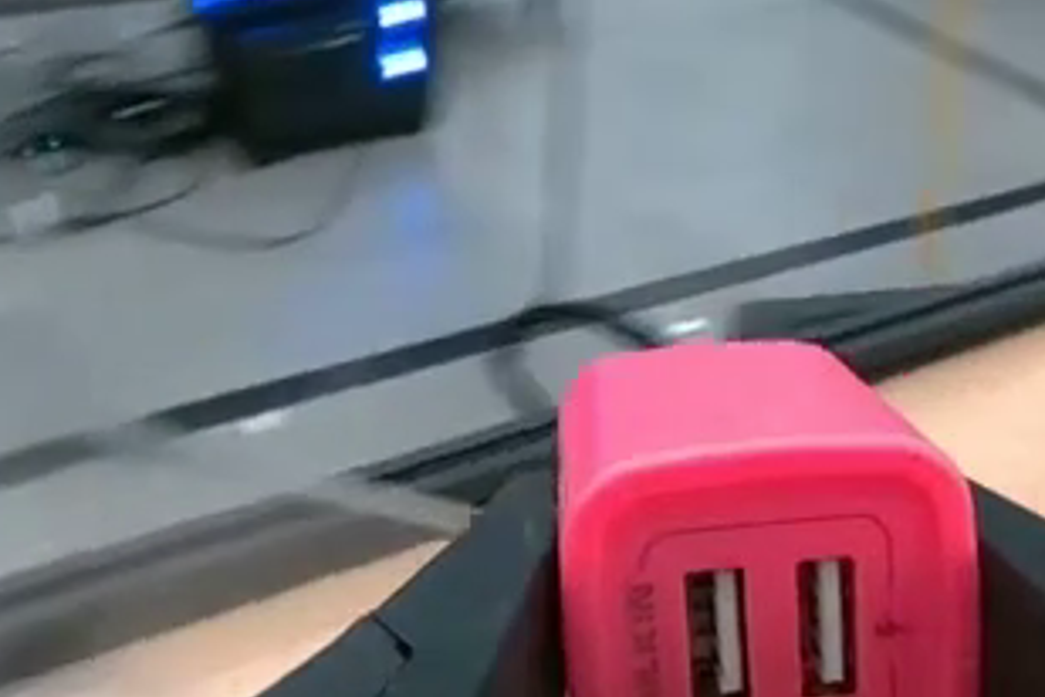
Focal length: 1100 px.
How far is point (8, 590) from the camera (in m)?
0.28
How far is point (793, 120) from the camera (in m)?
2.63
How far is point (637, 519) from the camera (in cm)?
8.2
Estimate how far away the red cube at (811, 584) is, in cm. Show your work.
Real span ≈ 3.2 cm
Edge pixels: (564, 595), (976, 577)
Span in the image = √((976 − 564)² + (595 − 577)²) = 412 px
Depth = focal length × real span ÷ span in the image = 1100 × 3.2 ÷ 412 = 8.5 cm
